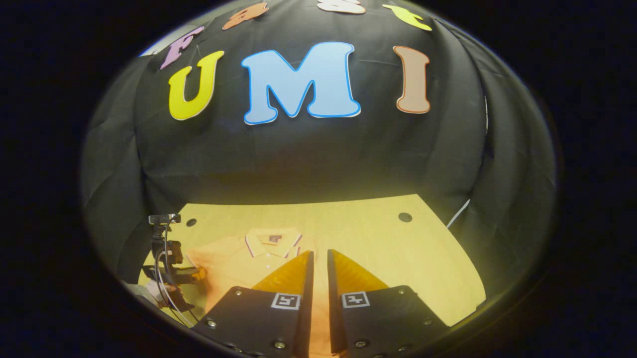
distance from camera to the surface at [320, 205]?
61.6 centimetres.

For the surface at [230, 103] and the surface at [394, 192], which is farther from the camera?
The surface at [394, 192].

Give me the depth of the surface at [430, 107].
39.9 centimetres.

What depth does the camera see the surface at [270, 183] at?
56.6 centimetres.

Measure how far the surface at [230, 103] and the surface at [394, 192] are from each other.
72.5 centimetres.

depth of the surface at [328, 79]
36.7 centimetres.

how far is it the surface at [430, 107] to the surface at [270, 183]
67.2 centimetres.

